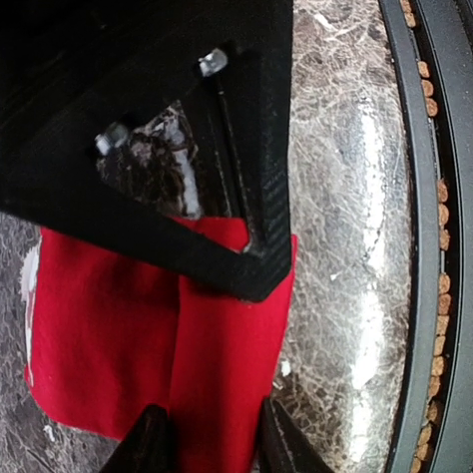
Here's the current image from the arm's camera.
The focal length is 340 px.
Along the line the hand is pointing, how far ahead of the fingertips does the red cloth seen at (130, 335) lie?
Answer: 2.0 centimeters.
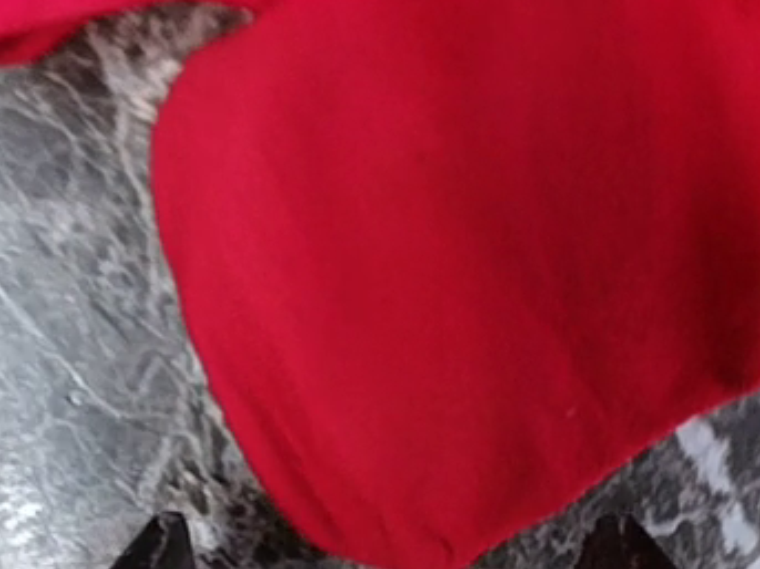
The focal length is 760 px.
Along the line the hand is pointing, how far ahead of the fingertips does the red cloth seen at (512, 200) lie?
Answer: 3.5 centimeters.
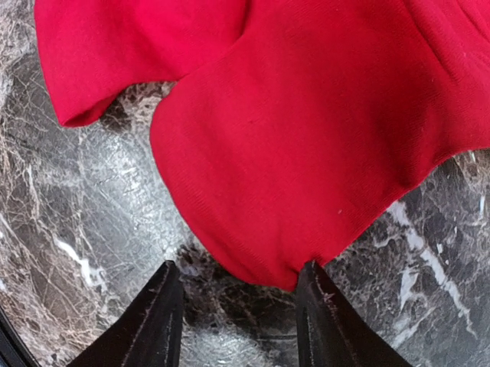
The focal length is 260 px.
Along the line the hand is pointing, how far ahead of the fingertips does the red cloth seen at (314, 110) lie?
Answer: 3.0 centimeters.
